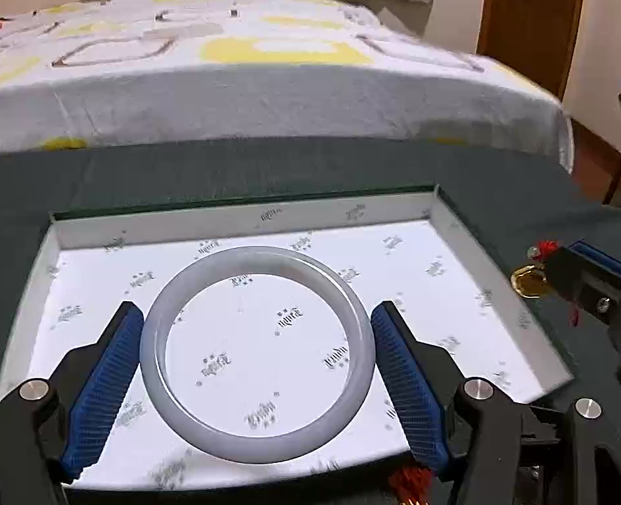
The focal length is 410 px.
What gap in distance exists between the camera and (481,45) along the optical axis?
1.92 m

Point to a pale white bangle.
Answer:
[167,394]

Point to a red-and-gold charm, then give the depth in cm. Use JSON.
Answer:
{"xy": [413, 500], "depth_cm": 17.4}

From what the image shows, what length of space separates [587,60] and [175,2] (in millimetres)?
2495

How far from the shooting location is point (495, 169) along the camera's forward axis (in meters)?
0.50

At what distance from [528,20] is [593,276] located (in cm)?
247.0

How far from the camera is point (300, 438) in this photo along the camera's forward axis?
10.4 centimetres

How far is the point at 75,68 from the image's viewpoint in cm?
50.4

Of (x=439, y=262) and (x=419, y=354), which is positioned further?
(x=439, y=262)

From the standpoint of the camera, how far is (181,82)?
479 mm

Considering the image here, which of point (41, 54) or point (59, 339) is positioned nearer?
point (59, 339)

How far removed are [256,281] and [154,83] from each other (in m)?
0.35

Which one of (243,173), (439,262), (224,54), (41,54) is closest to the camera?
(439,262)

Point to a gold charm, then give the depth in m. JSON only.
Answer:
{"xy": [528, 281], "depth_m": 0.167}

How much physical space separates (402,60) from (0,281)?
2.006 ft

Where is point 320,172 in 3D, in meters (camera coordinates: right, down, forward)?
(0.012, -0.089, 0.448)

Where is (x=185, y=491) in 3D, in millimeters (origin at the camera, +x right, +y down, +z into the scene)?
(-47, 100, 141)

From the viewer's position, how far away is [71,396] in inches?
2.71

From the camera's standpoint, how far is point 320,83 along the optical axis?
1.673 feet

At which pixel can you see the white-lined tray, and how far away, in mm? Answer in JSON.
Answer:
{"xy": [495, 263], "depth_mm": 281}

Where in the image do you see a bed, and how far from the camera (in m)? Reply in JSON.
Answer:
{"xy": [160, 79], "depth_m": 0.473}

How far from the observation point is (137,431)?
0.618 ft
